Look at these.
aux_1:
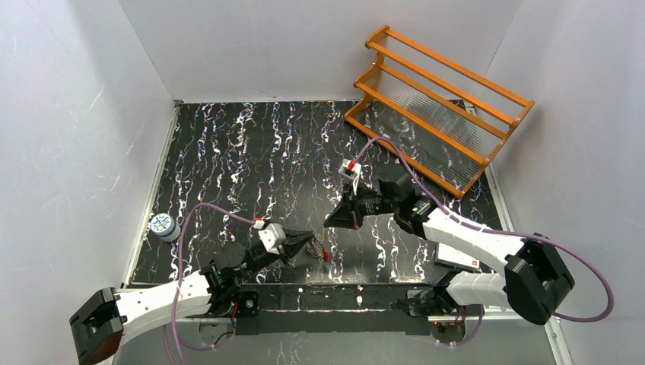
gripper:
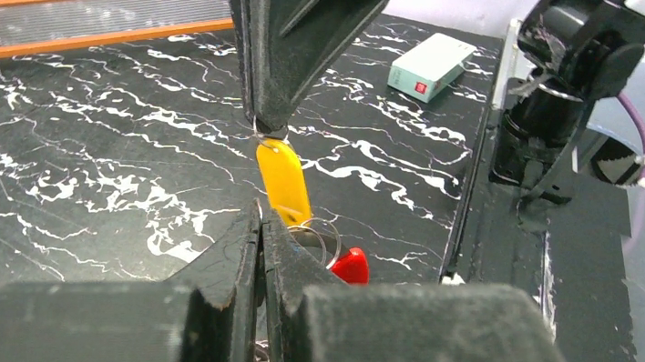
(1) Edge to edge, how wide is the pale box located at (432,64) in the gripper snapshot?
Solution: 6.3 cm
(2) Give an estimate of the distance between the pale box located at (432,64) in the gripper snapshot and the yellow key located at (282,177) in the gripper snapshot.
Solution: 38.3 cm
